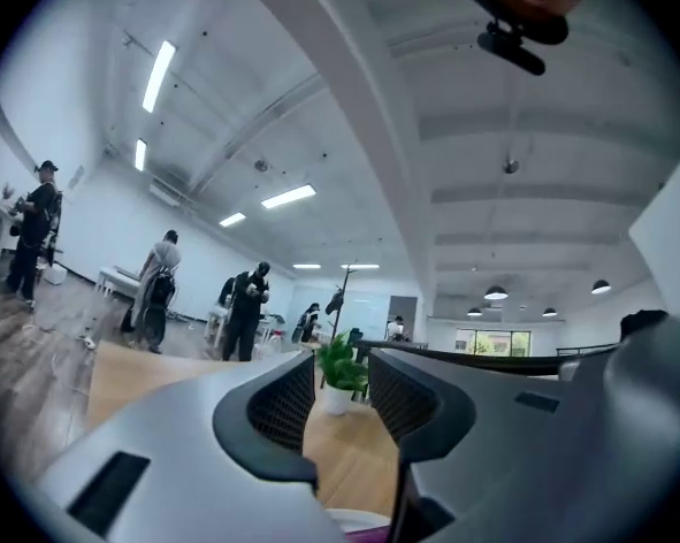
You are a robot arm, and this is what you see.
### Would you say point <200, 159> is behind point <348, 231>, depth-wise, from the camera's view? (Y/N)
N

### What is the depth value of point <457, 224>? I need it in m.
3.40

### Which one's nearer, point <363, 258> or point <377, 324>?
point <377, 324>

### Point <386, 301> vs point <340, 193>: is the first one farther from the camera? (Y/N)
Y

### Calculate the distance from point <377, 324> to point <386, 301>. I need it in m.
0.79

### Find the distance between point <363, 258> and point <200, 159>. I need it in m.
5.52

### Give me the direct distance from point <340, 193> to point <348, 231>. I need it in m.
1.44

